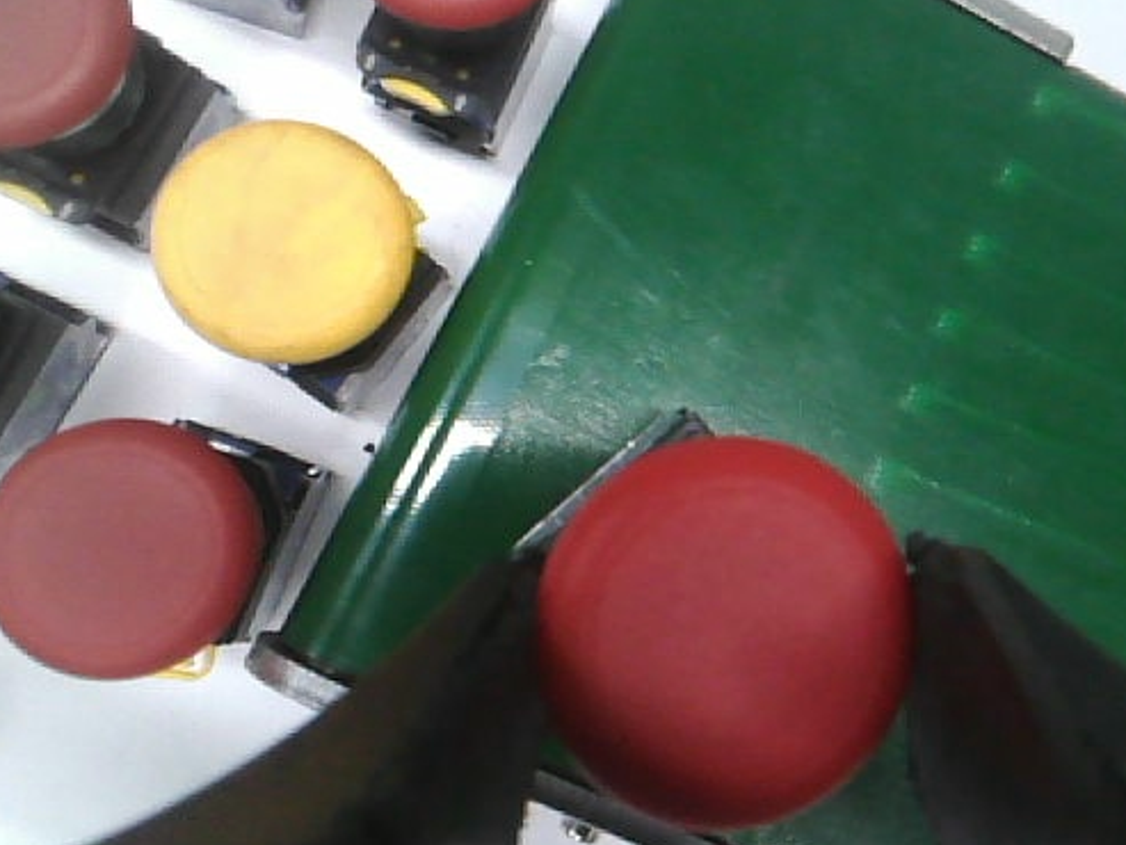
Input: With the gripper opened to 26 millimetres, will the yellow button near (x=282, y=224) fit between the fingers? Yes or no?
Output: no
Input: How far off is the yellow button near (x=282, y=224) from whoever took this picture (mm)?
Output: 173
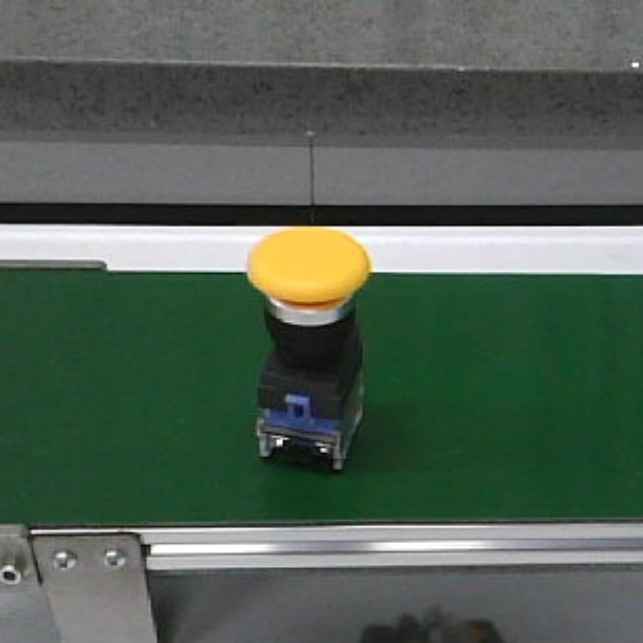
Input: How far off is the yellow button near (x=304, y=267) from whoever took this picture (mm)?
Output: 311
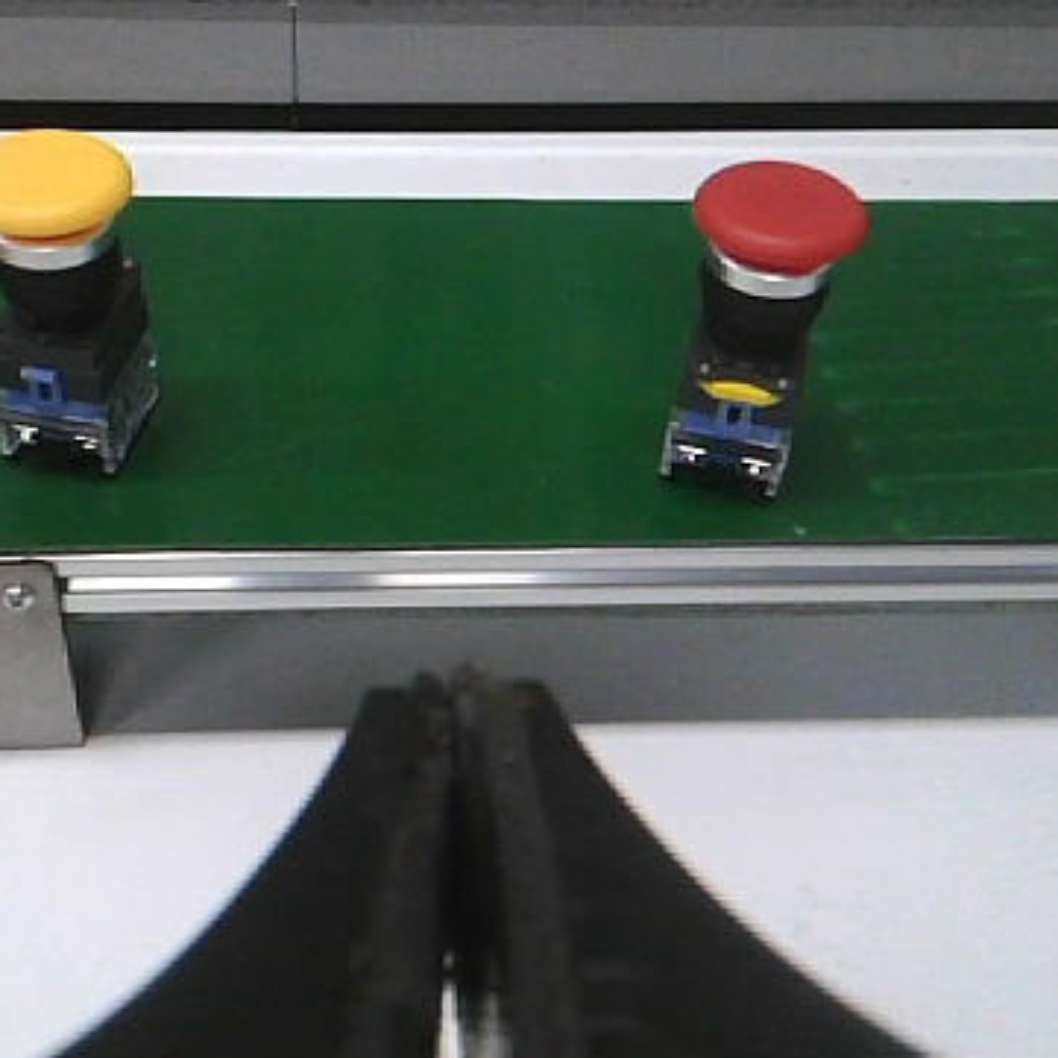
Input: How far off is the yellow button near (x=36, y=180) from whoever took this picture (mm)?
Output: 309
